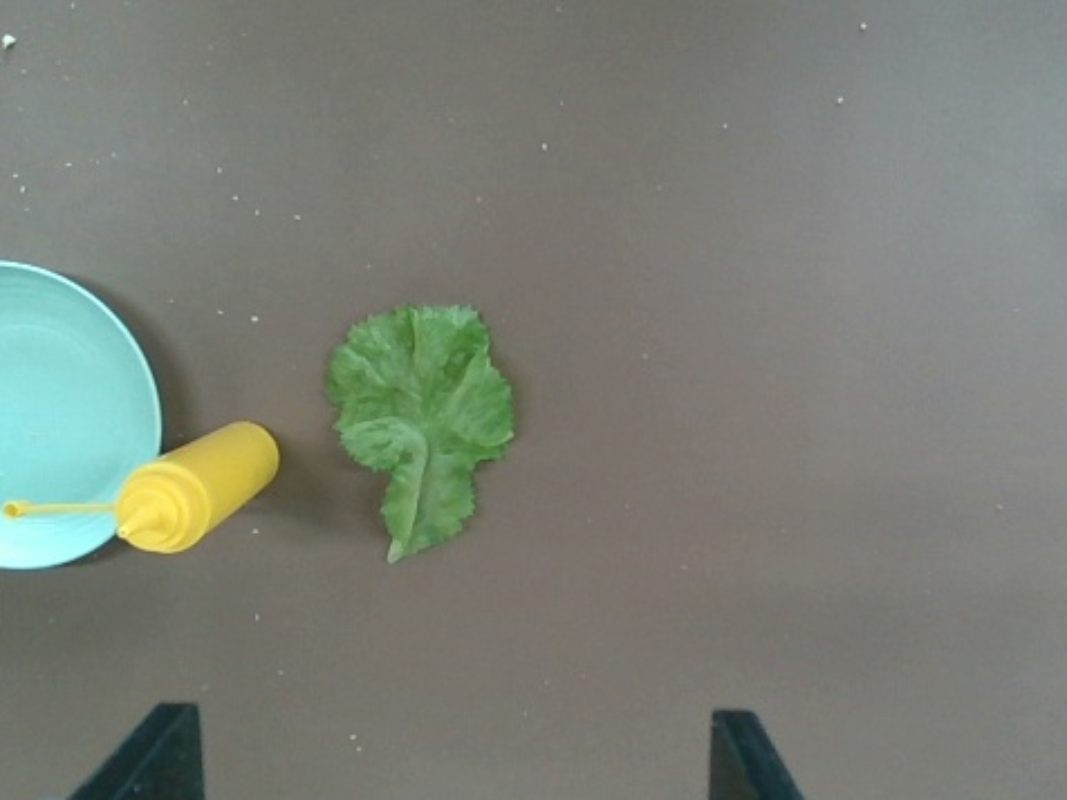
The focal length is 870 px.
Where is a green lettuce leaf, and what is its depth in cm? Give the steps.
Pixel: (418, 393)
Opposite edges: (386, 314), (466, 516)
Span in pixels = sqrt((466 - 386)^2 + (516 - 314)^2) = 217 px
True span: about 14.1 cm
Distance from the camera = focal length * true span / span in pixels = 870 * 14.1 / 217 = 56.5 cm
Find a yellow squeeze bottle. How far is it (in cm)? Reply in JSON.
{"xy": [173, 498], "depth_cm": 42.7}
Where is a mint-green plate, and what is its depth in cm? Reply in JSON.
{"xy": [5, 386], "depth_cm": 56.7}
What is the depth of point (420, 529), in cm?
57.4
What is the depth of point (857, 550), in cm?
57.9
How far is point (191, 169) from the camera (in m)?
0.549
